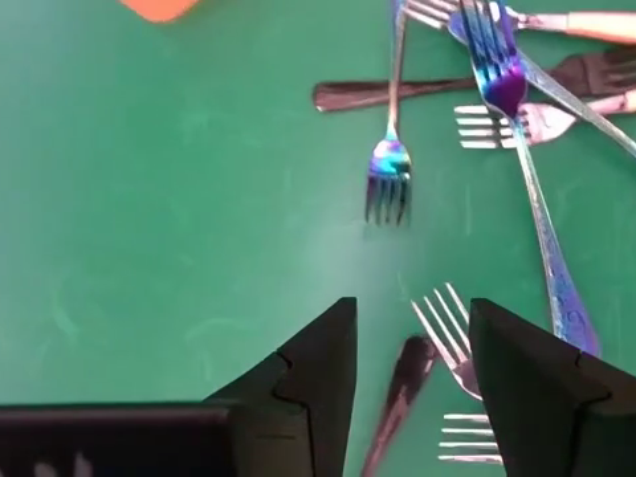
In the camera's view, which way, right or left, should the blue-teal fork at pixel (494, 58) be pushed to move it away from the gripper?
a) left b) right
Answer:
b
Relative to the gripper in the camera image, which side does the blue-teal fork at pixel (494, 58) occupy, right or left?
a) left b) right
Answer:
b
